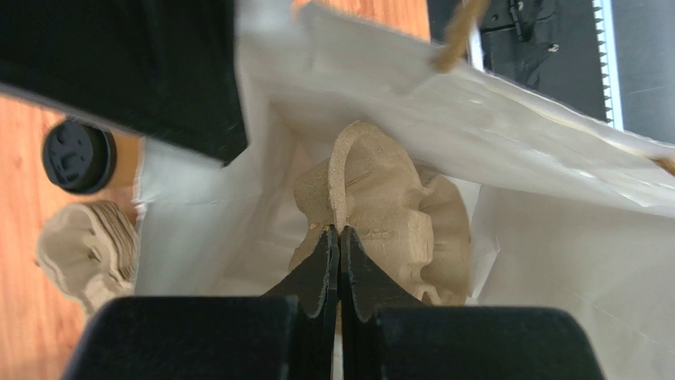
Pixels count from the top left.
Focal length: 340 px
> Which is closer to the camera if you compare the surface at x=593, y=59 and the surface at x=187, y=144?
The surface at x=187, y=144.
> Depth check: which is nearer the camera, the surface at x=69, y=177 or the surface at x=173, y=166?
The surface at x=173, y=166.
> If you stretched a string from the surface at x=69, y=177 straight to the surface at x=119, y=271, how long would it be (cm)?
11.5 centimeters.
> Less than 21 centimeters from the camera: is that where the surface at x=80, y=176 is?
Nope.
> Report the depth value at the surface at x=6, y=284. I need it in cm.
52.9 centimeters.
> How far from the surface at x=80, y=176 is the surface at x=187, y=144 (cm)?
35.6 centimeters.
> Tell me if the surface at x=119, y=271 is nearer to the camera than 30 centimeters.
Nope.
